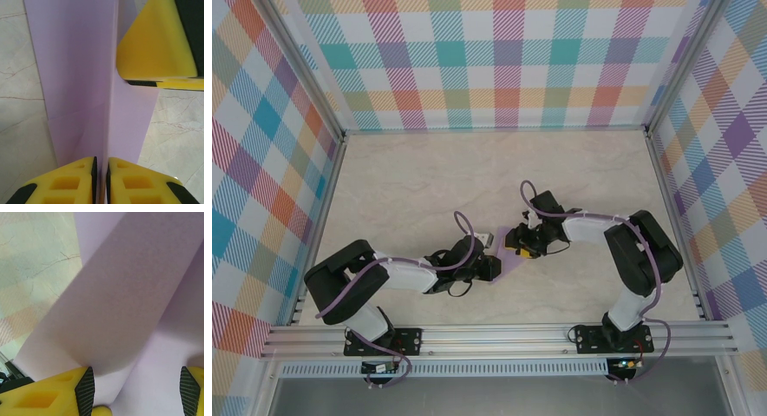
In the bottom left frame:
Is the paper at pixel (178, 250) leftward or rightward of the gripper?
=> right
